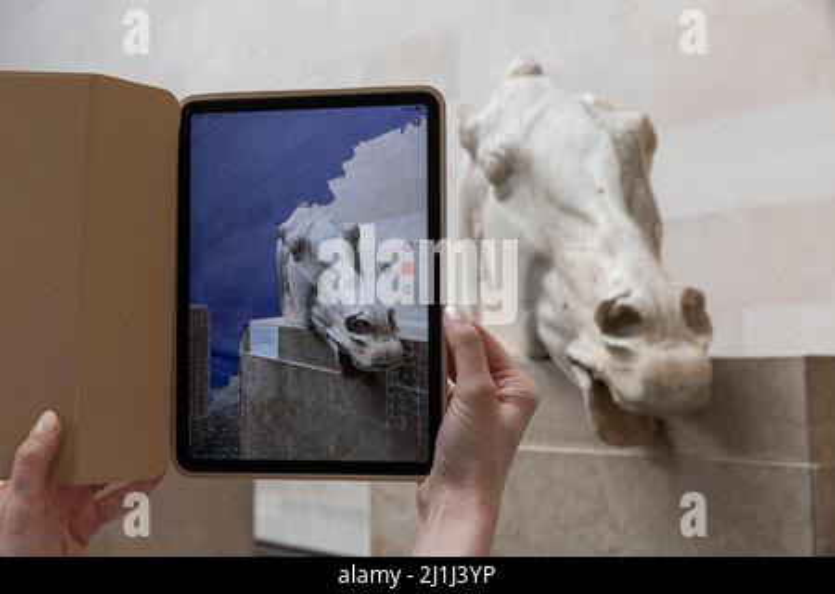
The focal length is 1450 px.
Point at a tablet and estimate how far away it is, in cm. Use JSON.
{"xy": [308, 284], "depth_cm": 93.1}
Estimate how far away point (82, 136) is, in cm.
91.1
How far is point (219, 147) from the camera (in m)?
0.957
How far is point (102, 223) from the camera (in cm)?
91.7
